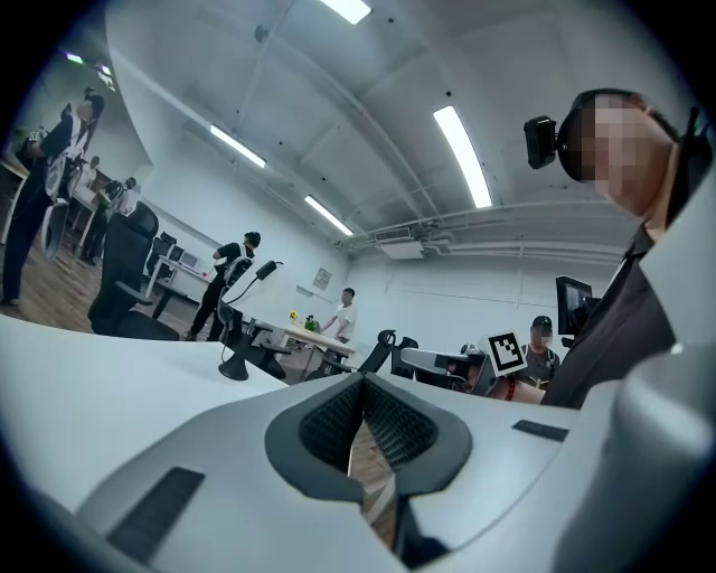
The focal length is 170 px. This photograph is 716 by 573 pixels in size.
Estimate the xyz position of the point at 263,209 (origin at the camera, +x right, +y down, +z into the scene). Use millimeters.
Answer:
(-2359, -1946, 3547)

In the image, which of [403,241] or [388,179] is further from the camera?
[403,241]

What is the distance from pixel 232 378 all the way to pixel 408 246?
333.2 centimetres

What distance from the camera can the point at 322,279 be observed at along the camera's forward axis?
4.69m

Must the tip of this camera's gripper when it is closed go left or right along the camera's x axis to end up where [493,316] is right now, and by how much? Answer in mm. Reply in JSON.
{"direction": "right", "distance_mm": 2052}

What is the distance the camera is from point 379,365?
4.459ft

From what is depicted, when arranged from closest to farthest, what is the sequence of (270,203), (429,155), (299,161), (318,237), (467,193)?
1. (429,155)
2. (467,193)
3. (299,161)
4. (270,203)
5. (318,237)

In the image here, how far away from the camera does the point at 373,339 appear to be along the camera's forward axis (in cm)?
353.7

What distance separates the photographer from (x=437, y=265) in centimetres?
324.8

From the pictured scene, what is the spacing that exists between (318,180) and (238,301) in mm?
3587

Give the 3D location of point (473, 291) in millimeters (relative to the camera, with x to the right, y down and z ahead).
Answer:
(1930, 28, 2578)

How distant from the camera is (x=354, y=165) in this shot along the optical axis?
8.487 ft

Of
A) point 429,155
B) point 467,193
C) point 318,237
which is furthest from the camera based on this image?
point 318,237

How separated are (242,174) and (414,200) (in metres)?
3.97

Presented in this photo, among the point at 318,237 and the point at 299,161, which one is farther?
the point at 318,237

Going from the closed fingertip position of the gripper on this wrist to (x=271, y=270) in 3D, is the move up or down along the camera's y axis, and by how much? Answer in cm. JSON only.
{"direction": "up", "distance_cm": 10.6}

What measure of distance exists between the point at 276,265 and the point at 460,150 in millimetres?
1911

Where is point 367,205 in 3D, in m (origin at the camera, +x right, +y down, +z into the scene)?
(0.148, -1.856, 3.472)

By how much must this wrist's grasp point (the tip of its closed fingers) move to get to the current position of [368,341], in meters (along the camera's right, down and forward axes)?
(0.163, 1.082, 3.473)

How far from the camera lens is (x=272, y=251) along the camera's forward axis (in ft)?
12.49

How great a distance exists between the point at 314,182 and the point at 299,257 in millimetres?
1922

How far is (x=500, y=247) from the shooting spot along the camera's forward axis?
2097mm

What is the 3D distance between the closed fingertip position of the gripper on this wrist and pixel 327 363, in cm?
119.8

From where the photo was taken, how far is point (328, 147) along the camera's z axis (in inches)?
92.98

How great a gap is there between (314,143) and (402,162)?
1.55m

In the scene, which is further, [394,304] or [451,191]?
[394,304]

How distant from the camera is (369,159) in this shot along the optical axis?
238.0 centimetres
